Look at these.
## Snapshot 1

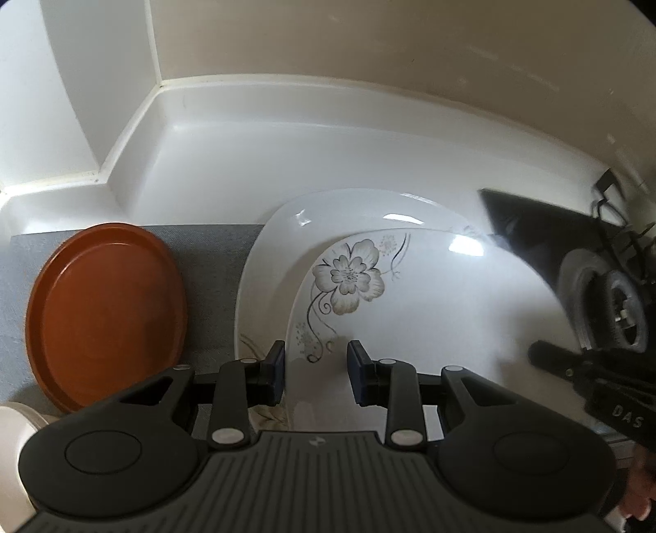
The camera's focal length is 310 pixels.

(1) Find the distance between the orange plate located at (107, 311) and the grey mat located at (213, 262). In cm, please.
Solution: About 9.1 centimeters
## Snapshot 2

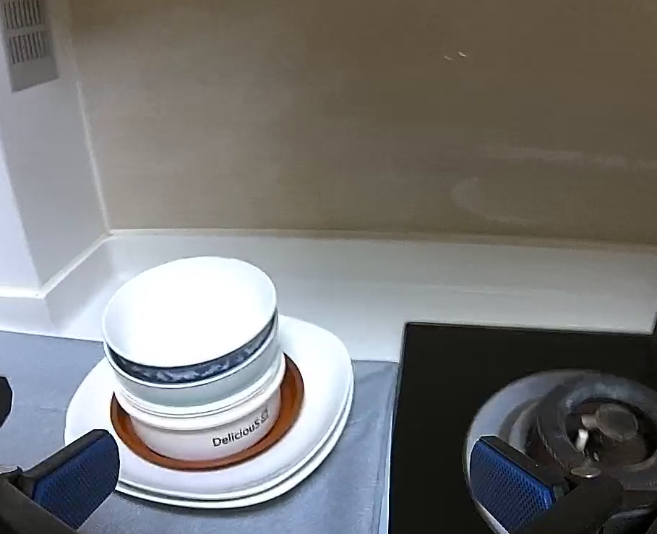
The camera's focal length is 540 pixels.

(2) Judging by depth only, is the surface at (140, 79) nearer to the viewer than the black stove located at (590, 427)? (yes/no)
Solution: No
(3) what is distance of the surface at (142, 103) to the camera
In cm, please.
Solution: About 57.7 centimeters
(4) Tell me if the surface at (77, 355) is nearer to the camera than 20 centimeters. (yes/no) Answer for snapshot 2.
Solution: No
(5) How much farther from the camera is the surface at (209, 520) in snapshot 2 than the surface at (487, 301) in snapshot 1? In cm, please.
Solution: 9.8 centimeters
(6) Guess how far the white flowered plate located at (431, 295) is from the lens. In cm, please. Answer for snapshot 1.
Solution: About 18.4 centimeters
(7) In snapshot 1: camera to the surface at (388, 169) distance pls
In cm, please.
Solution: About 29.2 centimeters
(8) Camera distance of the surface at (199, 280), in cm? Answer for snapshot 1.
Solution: About 20.4 centimeters
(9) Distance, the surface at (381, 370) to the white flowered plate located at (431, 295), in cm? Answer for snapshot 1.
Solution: About 9.6 centimeters
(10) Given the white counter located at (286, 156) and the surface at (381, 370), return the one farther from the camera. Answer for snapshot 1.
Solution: The white counter located at (286, 156)
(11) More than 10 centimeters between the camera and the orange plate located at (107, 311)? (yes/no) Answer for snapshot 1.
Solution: Yes
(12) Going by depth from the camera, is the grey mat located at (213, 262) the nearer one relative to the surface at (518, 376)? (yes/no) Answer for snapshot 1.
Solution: No
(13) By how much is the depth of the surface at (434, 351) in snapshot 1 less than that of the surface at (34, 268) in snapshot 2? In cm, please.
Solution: 34.9 centimeters
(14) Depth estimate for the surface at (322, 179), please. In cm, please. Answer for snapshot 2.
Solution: About 56.4 centimeters
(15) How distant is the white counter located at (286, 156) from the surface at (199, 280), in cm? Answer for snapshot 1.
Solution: About 15.3 centimeters
